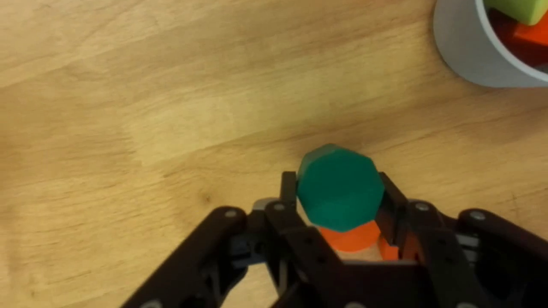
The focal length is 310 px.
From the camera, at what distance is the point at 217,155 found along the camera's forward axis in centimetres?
19.9

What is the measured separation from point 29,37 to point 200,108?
0.119 meters

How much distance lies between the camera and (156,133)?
0.201m

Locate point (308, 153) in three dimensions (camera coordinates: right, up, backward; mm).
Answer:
(19, 1, -185)

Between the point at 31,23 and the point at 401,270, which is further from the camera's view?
the point at 31,23

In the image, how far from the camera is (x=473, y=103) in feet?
0.608

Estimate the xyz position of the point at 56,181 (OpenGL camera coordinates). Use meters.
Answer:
(-0.146, -0.017, -0.209)

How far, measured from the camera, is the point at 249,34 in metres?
0.191

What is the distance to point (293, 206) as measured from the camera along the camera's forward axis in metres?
0.128

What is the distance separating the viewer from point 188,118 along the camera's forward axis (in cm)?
19.9

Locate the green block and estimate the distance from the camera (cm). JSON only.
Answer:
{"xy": [341, 188], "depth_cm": 14.9}

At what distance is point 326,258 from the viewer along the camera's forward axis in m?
0.089

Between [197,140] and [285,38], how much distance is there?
0.083m

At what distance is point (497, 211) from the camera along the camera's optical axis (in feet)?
0.625

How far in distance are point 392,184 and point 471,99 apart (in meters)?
0.085

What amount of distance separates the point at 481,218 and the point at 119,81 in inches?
8.12

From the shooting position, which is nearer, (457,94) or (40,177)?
(457,94)

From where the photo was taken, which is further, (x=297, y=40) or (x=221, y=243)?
(x=297, y=40)
